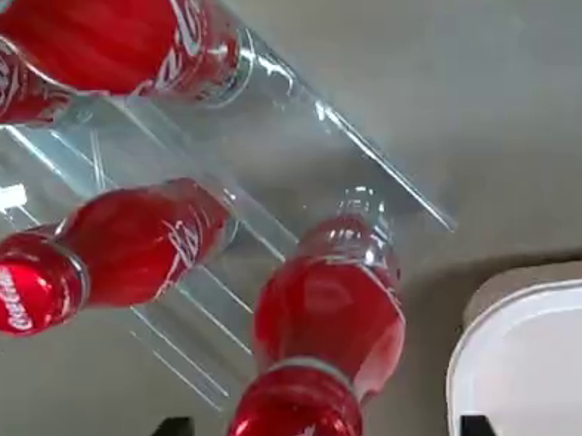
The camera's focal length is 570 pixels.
Q: Which way should I push the Coca-Cola bottle near (328, 315) to get it closer to the red bottle near (129, 244): right or left, from the camera's view?
A: left
Q: When handing tools across in bottom-to-top image order, which of the Coca-Cola bottle near (328, 315) or the red bottle near (129, 244) passes over last?
A: the red bottle
Q: The red bottle near (129, 244) lands on which side, right or left, if the image is flipped top-to-bottom?
A: left
